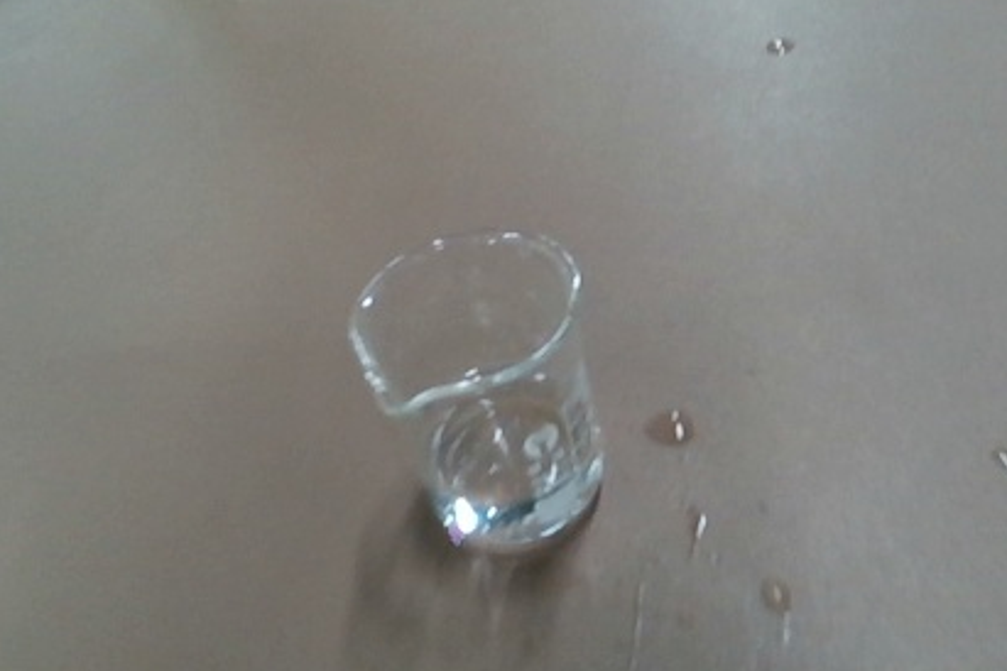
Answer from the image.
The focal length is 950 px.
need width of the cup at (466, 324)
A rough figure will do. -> 5 cm
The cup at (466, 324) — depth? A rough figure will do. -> 28 cm
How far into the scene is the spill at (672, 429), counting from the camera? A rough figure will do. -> 23 cm
